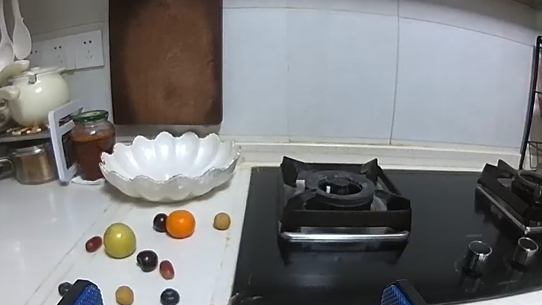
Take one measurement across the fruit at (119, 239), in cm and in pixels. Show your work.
Real size ~ 5.1 cm
Opposite edges: (119, 222), (119, 259)
Size in pixels = 259 - 222 = 37 px
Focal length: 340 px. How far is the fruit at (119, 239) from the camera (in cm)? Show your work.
Depth = focal length * real size / size in pixels = 340 * 5.1 / 37 = 46.9 cm
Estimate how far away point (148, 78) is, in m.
0.740
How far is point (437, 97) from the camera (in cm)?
72.0
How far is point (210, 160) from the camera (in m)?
0.760
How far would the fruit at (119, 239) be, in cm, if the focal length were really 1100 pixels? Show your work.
Depth = focal length * real size / size in pixels = 1100 * 5.1 / 37 = 151.6 cm
